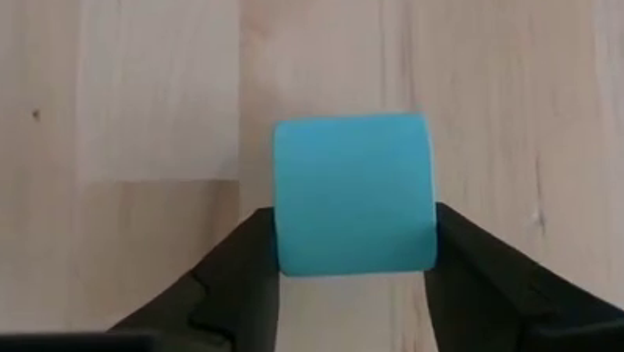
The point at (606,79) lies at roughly 11.9 cm from the camera.
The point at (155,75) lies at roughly 12.6 cm from the camera.
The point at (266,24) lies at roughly 12.5 cm from the camera.
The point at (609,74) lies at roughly 11.9 cm from the camera.
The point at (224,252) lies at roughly 8.3 cm from the camera.
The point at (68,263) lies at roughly 12.7 cm from the camera.
